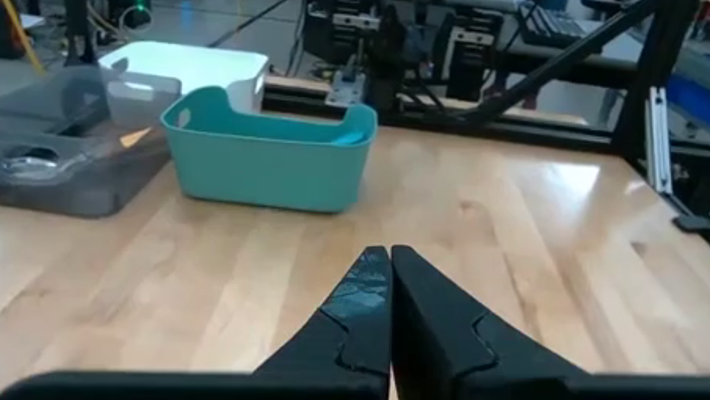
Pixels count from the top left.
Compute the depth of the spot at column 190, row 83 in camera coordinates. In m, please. Around 0.645 m.
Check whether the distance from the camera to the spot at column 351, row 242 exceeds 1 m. No
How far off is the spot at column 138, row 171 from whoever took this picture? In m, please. The camera is 0.498 m from the spot at column 138, row 171.
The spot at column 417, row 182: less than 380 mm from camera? No
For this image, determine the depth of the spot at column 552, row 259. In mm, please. Depth: 485 mm.
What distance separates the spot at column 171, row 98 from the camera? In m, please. That's 0.597 m.
